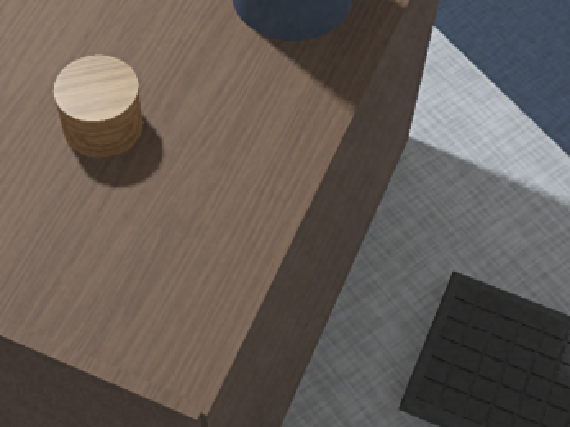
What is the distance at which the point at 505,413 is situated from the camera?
832mm

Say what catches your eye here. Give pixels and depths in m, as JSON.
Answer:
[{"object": "cylinder", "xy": [99, 105], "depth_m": 0.577}]

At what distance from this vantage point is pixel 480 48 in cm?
201.6

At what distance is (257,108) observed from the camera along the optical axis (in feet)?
2.045

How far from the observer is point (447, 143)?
98.5 centimetres

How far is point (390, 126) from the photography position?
2.685 ft

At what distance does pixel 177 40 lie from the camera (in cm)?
64.9
